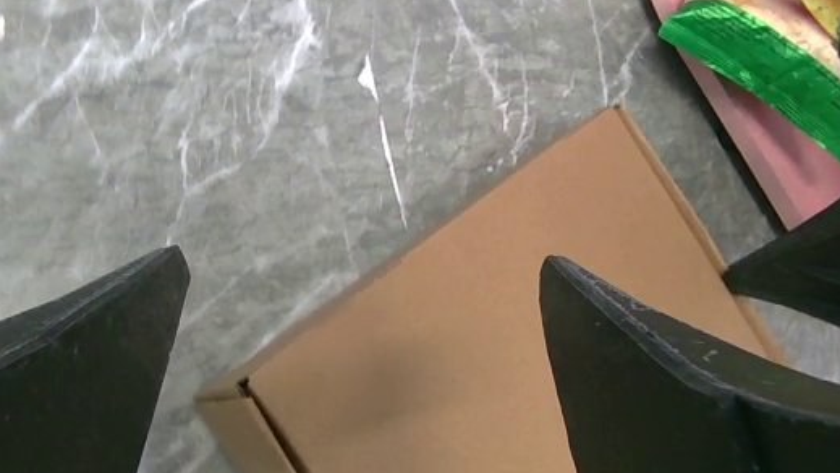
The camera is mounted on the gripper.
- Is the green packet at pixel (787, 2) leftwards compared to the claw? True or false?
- False
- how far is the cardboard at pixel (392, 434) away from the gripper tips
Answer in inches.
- 3.7 inches
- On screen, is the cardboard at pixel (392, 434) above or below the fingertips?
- Below
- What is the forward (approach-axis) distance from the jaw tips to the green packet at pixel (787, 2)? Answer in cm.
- 31.0 centimeters
